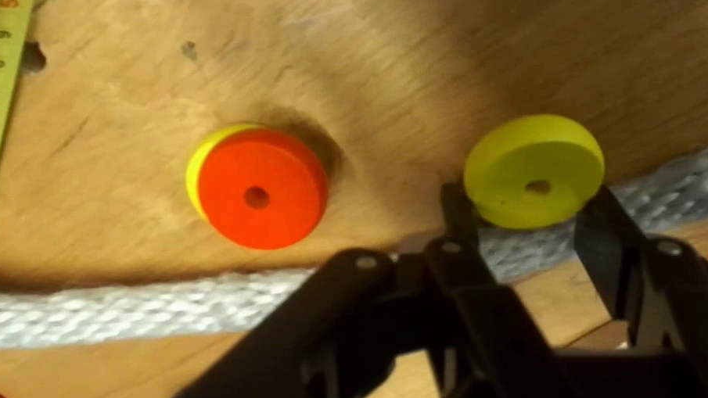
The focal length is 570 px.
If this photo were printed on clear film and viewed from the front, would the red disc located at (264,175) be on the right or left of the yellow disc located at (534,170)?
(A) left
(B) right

A

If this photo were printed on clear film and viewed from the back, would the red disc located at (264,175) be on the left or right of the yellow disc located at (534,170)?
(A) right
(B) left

A

